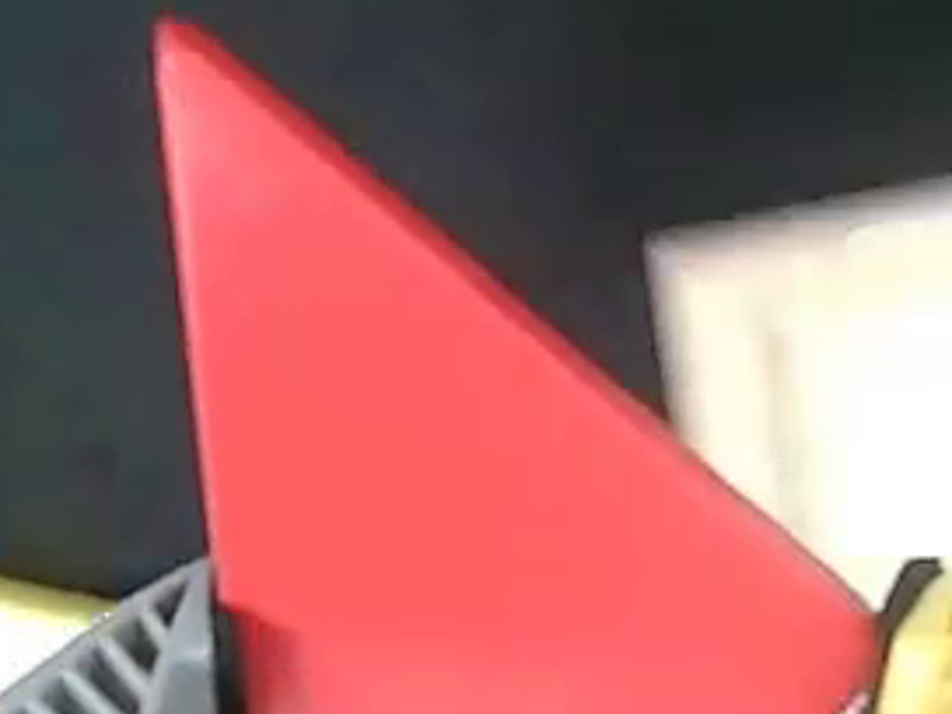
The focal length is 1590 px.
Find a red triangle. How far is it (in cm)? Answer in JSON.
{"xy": [533, 649], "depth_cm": 11.6}
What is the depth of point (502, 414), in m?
0.109
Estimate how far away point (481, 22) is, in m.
0.188
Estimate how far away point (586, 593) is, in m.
0.113
